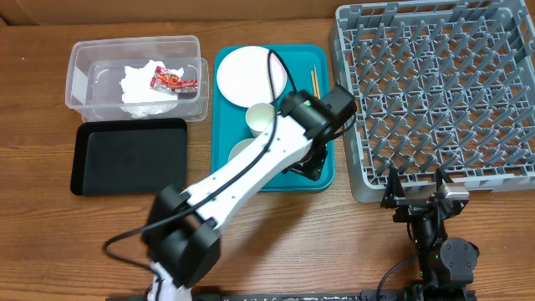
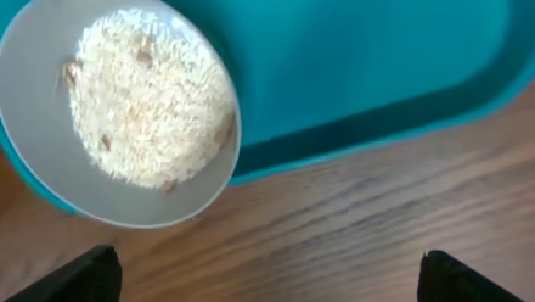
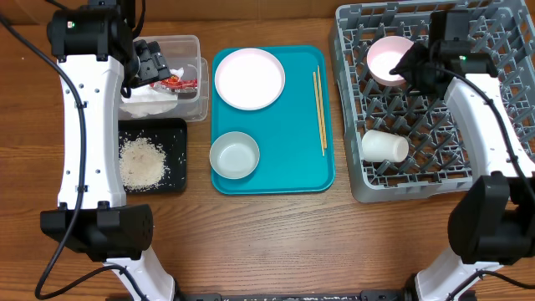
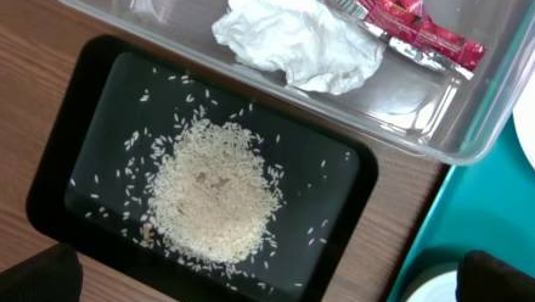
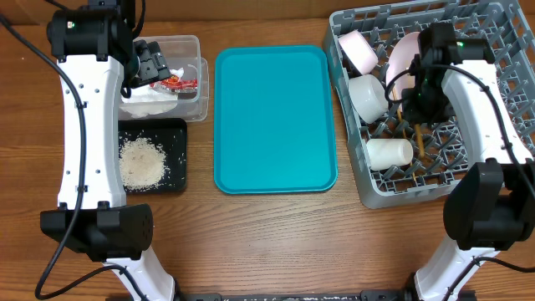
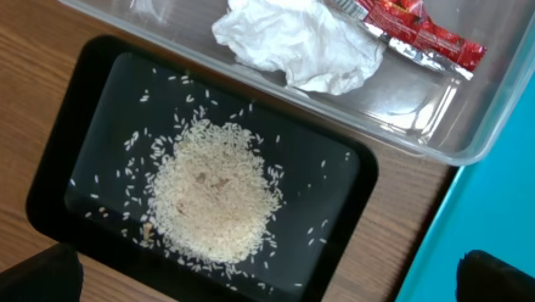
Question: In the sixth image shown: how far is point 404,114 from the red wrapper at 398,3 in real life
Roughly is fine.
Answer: approximately 9 cm

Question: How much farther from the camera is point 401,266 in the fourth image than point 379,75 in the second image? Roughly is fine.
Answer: 16 cm

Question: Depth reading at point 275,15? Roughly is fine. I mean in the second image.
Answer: approximately 19 cm

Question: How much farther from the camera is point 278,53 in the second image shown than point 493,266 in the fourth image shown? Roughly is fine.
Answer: 12 cm

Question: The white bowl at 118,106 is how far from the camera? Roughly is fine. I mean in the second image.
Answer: approximately 21 cm

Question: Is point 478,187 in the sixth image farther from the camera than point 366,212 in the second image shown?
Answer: yep

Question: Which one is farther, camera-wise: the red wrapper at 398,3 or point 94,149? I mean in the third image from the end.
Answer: point 94,149

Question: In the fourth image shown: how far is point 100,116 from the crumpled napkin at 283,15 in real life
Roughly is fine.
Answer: approximately 20 cm

